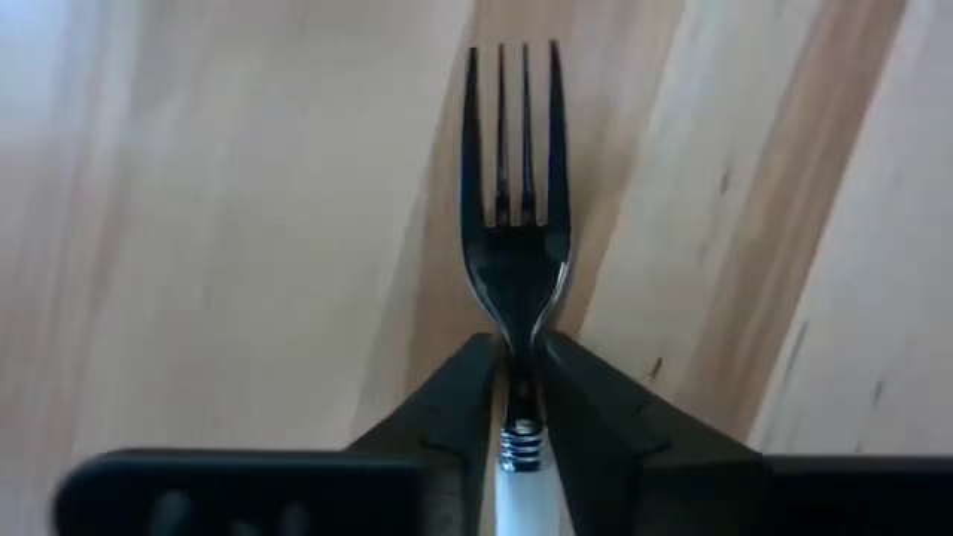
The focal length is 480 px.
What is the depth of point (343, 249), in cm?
10.0
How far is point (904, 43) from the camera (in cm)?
9.1
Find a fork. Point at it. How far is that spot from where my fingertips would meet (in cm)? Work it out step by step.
Where the fingertips would meet: at (524, 357), depth ≈ 11.0 cm
Fork: at (514, 253), depth ≈ 9.2 cm
Forward = object depth - fingertip depth = 9.2 - 11.0 = -1.8 cm
Right of the fingertips ≈ -0.3 cm
Down from the fingertips ≈ -2.3 cm
Total distance = √(forward² + right² + down²) = √((-1.8)² + (-0.3)² + (-2.3)²) = 2.9 cm
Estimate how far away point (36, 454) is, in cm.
10.8
